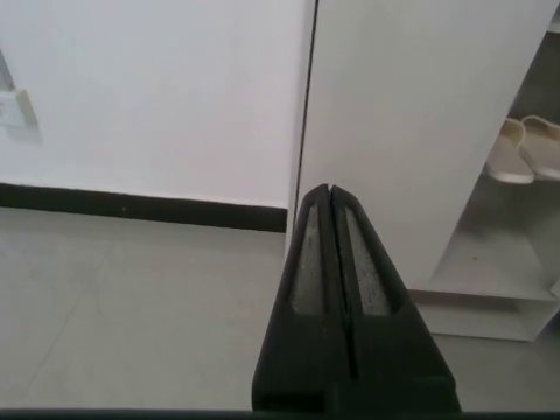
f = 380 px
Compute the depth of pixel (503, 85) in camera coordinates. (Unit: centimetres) 39.5 centimetres
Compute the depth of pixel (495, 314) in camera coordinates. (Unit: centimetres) 71.0 centimetres
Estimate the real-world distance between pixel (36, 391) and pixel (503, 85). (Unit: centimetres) 75.6 centimetres
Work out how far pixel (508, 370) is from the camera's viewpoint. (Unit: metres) 0.649 metres
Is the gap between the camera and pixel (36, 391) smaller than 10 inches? no
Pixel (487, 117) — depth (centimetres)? 41.8 centimetres
